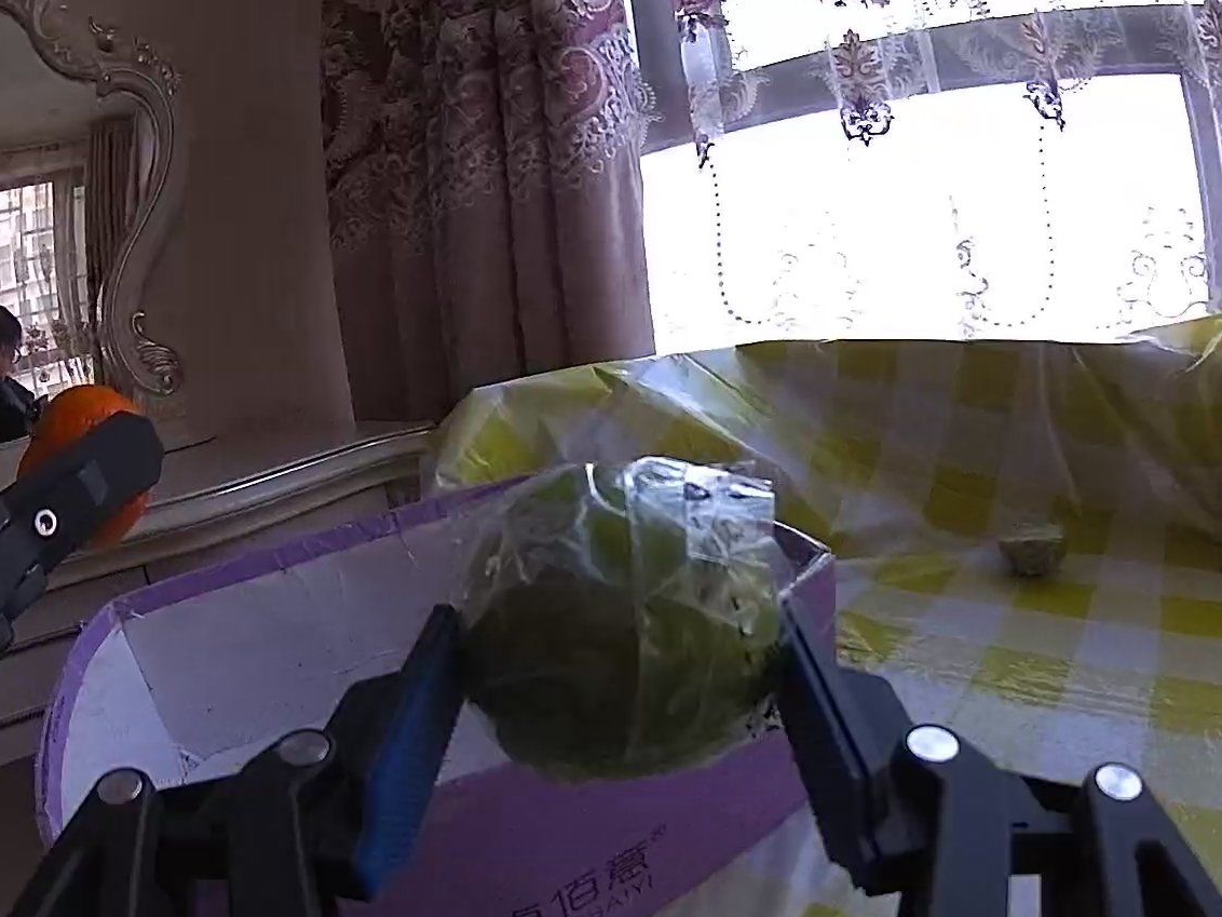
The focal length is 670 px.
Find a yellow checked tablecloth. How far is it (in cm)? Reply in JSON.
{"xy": [1165, 713], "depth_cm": 25.3}
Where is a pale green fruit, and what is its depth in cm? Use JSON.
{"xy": [621, 643], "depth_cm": 9.4}
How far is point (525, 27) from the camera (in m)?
0.601
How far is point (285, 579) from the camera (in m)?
0.365
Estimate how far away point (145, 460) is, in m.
0.127
